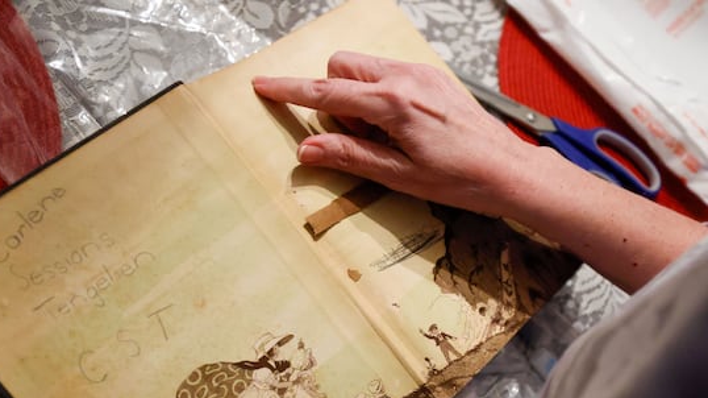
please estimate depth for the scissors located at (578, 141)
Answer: approx. 0.612 m
